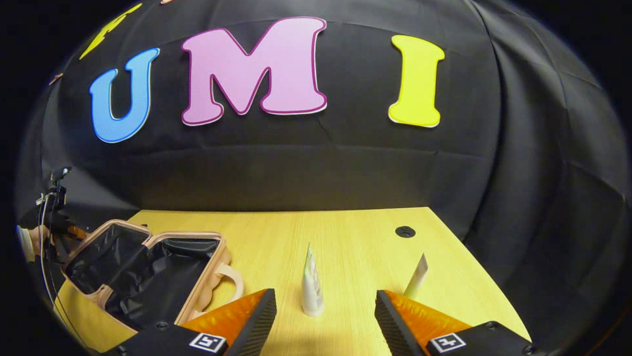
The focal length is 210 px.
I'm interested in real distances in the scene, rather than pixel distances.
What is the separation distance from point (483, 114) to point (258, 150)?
27.75 inches

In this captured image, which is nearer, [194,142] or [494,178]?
[194,142]

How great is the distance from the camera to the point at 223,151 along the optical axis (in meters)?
0.518

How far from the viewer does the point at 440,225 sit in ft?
1.728

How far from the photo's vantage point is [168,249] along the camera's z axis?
1.333 feet

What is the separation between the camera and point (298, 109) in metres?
0.477

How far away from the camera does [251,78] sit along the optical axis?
0.433 metres

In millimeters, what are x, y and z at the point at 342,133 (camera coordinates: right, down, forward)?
(66, -127, 516)

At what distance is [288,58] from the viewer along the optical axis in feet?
1.373

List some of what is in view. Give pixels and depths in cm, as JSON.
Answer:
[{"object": "table", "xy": [346, 248], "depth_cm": 46.3}, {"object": "open pink suitcase", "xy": [150, 275], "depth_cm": 32.1}, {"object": "smaller tube", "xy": [416, 276], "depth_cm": 27.1}, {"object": "white tube", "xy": [312, 285], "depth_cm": 24.0}]

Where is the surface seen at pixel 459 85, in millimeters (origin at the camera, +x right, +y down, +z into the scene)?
(410, -326, 453)

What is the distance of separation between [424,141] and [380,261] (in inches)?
15.26

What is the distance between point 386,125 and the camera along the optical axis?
0.509 m

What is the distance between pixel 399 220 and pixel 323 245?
0.824 ft

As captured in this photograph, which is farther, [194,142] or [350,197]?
[350,197]

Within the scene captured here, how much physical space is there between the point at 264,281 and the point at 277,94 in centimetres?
46.8

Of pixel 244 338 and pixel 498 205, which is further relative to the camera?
pixel 498 205

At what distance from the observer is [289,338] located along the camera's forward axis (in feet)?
0.758
